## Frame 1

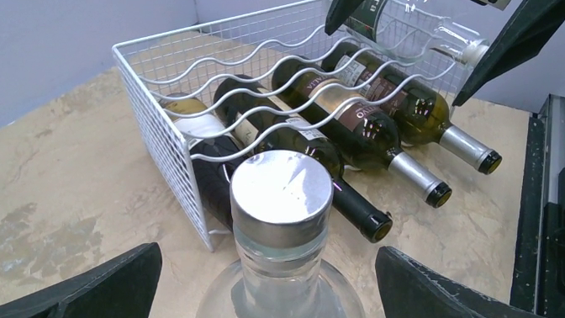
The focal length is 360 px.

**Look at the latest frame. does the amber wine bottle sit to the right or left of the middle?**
right

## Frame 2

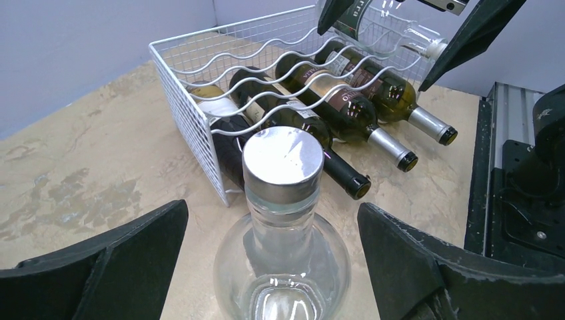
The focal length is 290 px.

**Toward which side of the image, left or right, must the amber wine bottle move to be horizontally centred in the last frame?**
left

